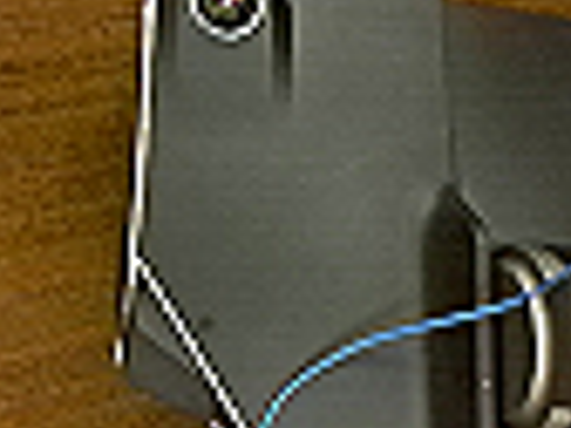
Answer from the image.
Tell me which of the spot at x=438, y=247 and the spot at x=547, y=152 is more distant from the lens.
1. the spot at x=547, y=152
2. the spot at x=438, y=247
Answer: 1
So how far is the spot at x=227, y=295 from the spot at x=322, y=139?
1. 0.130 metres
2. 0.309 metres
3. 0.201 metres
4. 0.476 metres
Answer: 1
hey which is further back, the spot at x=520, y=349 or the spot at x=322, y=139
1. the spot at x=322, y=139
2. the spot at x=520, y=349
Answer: 1
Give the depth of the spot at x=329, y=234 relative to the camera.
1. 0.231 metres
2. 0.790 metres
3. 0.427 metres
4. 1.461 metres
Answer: 3
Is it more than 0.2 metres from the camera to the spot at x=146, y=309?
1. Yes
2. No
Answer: 1
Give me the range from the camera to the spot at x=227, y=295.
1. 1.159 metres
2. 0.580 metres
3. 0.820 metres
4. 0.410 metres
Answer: 4
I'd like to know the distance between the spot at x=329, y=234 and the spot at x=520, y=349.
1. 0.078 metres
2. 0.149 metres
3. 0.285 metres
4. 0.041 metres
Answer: 2
